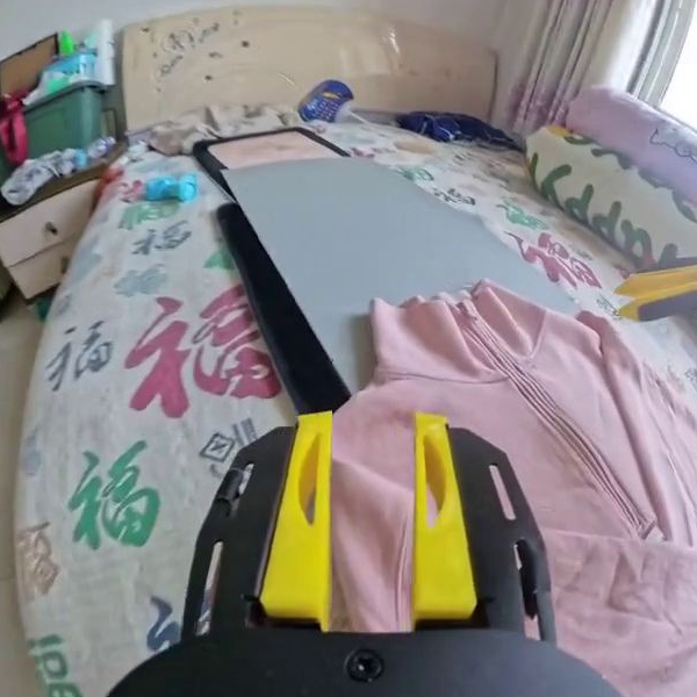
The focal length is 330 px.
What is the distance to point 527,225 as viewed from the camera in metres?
0.800

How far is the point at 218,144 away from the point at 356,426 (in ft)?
4.195

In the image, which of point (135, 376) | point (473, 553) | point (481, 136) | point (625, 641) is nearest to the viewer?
point (473, 553)

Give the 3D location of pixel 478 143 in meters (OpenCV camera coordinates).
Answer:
(0.702, -1.208, 1.614)

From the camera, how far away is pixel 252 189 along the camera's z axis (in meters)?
0.753

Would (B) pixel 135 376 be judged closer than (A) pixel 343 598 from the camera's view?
No

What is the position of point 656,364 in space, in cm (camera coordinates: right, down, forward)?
(61.8, -0.1, 47.6)

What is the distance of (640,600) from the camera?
17.7 centimetres

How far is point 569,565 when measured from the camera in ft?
0.712

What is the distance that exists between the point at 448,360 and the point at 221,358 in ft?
0.904

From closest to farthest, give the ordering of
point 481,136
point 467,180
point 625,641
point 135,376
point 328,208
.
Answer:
point 625,641, point 135,376, point 328,208, point 467,180, point 481,136

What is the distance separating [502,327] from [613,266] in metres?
0.707

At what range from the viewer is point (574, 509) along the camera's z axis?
10.12 inches

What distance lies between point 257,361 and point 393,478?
0.694 ft

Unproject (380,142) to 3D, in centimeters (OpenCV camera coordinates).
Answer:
(11.6, -86.4, 123.2)

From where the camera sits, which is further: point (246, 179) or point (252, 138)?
point (252, 138)

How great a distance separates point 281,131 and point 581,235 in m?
1.201

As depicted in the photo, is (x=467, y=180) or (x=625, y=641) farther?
(x=467, y=180)

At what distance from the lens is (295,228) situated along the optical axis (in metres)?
0.610

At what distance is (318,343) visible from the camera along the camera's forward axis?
0.398 metres

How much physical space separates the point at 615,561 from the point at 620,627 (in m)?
0.072

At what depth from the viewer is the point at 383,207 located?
72.3 centimetres

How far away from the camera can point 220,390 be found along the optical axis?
1.163ft
